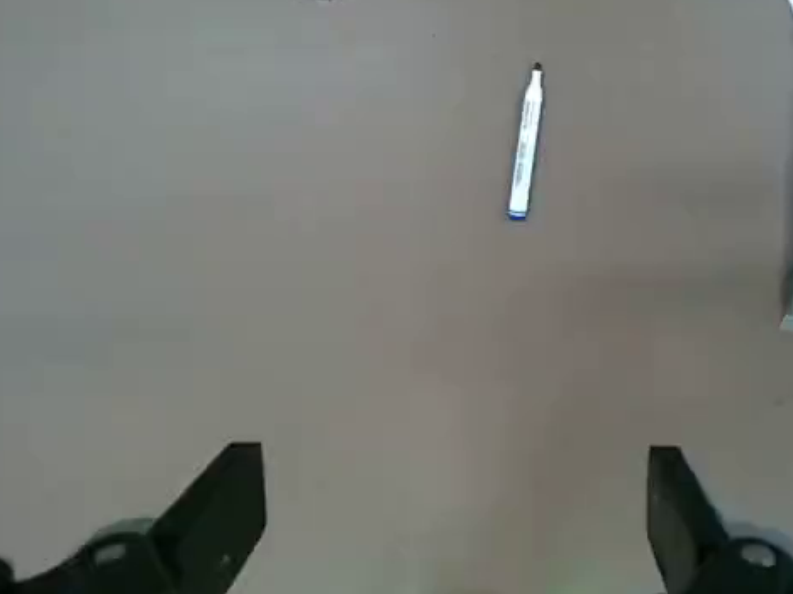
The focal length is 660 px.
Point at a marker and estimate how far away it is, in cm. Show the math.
Location: (534, 93)
Edge pixels: (516, 219), (537, 63)
Span in the image = √((537 − 516)² + (219 − 63)²) = 157 px
Real span ≈ 13.7 cm
Distance = focal length × real span / span in the image = 660 × 13.7 / 157 = 57.6 cm
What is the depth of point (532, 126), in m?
0.575
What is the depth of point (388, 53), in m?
0.573
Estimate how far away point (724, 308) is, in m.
0.607
